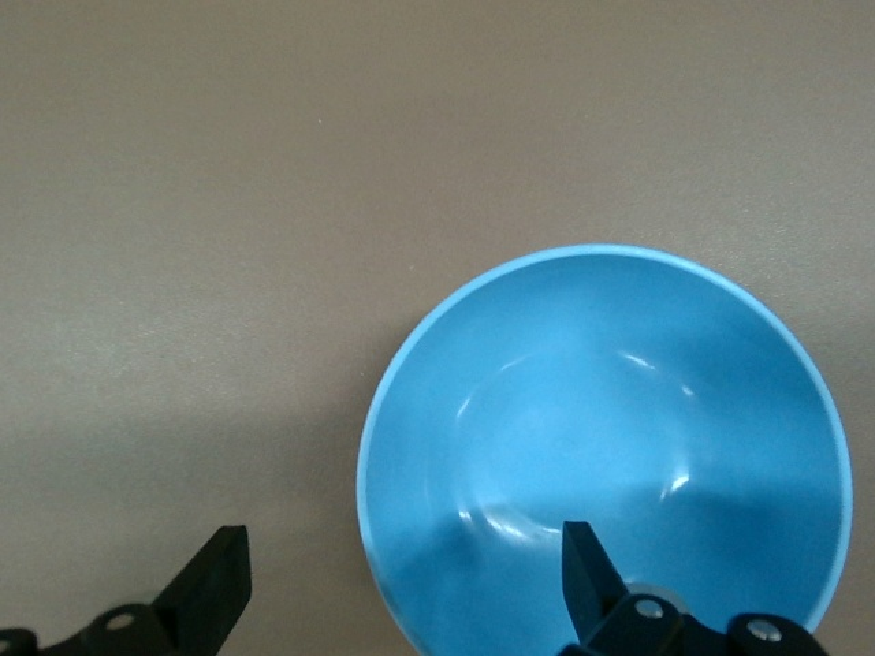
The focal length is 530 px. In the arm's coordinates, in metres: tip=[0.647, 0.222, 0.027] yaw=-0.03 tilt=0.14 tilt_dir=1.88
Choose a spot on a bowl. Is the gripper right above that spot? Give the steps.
Bowl: at (615, 410)
Spot straight below the gripper: (408, 534)
Error right in the image ~ 0.073 m
Error up in the image ~ 0.035 m
Image right, in the arm's axes = (cos(yaw), sin(yaw)) = (cos(-0.03), sin(-0.03)) = (1.000, -0.030)
Image up, in the arm's axes = (-sin(yaw), cos(yaw)) = (0.030, 1.000)
Move = error right * image right + error up * image up = 0.073 * (1.000, -0.030) + 0.035 * (0.030, 1.000) = (0.074, 0.033) m
Target = tip + move = (0.647, 0.222) + (0.074, 0.033) = (0.721, 0.255) m
Length of the move = sqrt(0.074**2 + 0.033**2) = 0.081 m
Lined up (within 0.02 m)? 0.081 >= 0.02, so no
